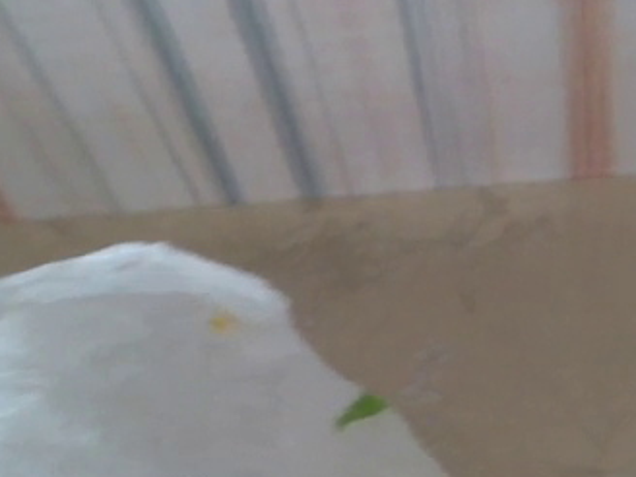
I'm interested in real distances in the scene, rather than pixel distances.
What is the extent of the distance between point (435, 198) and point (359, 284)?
0.12 meters

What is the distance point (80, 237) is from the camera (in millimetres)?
820

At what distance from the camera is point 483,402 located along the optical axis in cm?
54.3

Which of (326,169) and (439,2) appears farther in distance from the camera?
(326,169)

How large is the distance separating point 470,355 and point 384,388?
70 mm

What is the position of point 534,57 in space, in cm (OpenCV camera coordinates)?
(17.5, -14.7, 60.7)

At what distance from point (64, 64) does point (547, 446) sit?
52.1 cm

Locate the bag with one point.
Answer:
[95, 388]

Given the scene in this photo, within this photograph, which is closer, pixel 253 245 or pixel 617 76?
pixel 617 76

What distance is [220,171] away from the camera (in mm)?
764

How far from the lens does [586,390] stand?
524 millimetres

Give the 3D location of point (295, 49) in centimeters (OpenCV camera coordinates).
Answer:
(-1.7, -15.7, 65.1)

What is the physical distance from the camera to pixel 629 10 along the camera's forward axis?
1.842 feet

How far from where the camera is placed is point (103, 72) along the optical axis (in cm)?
70.9

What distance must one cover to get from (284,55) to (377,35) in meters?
0.08

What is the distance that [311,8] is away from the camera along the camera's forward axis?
62.2cm

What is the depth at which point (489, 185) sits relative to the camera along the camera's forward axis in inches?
27.80

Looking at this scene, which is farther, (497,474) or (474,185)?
(474,185)
